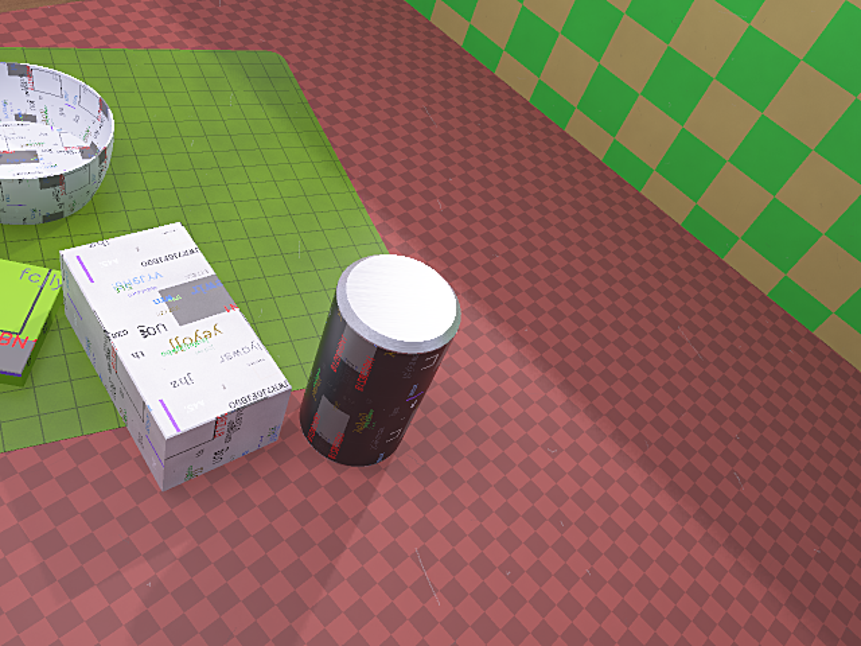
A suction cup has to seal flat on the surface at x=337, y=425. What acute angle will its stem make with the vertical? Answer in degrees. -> 90
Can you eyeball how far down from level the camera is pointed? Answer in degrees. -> 47
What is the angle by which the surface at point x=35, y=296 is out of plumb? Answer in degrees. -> 90
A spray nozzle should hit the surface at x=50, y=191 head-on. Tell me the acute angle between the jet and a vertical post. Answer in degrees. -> 84
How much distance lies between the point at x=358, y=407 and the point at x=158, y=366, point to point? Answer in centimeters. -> 10.6
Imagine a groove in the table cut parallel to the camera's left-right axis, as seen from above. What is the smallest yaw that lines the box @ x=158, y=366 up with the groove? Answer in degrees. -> 53
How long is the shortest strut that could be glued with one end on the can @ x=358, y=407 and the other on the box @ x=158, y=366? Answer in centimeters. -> 1.5
